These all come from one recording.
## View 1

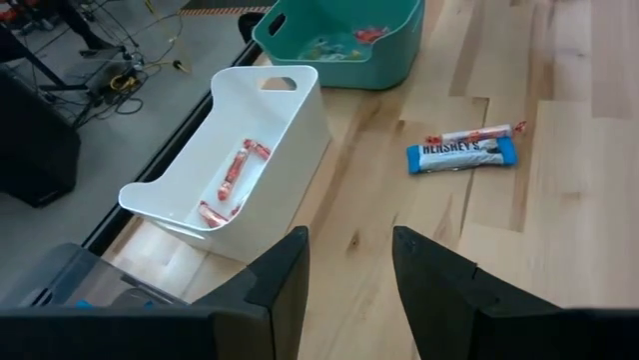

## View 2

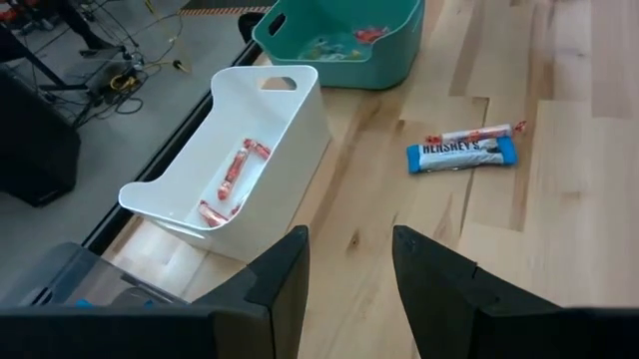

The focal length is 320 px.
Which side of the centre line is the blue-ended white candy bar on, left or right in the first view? right
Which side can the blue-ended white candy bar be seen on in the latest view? right
